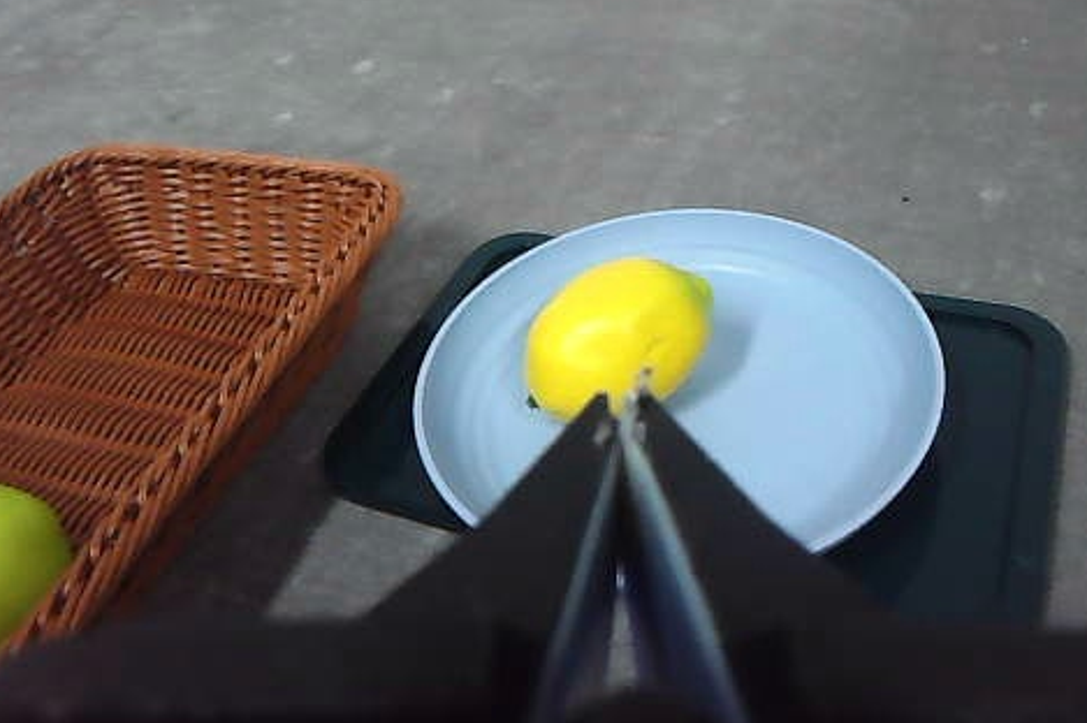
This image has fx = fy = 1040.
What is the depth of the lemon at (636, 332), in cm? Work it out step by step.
Physical span ≈ 6.9 cm
Opposite edges: (526, 347), (710, 322)
Apparent span = √((710 − 526)² + (347 − 322)²) = 186 px
Depth = focal length × physical span ÷ apparent span = 1040 × 6.9 ÷ 186 = 38.6 cm
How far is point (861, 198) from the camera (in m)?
0.516
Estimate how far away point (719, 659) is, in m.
0.075
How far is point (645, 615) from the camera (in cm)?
11.0
